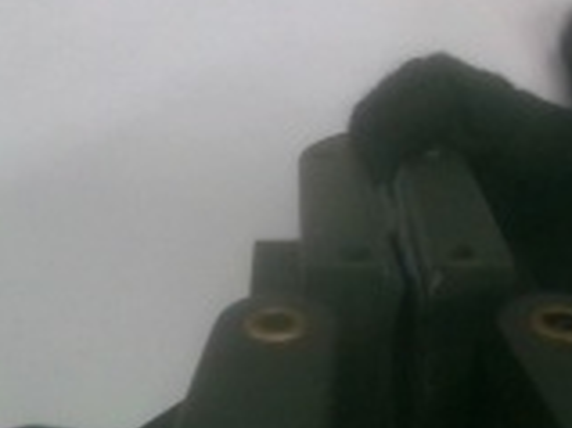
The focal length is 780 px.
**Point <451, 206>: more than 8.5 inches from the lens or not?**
no

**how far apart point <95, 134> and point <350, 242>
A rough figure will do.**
Close to 5 inches.

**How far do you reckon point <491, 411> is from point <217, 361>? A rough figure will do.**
They're about 1 inch apart.

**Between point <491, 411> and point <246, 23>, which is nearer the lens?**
It's point <491, 411>.

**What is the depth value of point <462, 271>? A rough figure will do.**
About 3 inches from the camera.

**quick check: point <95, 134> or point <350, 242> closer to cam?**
Going with point <350, 242>.

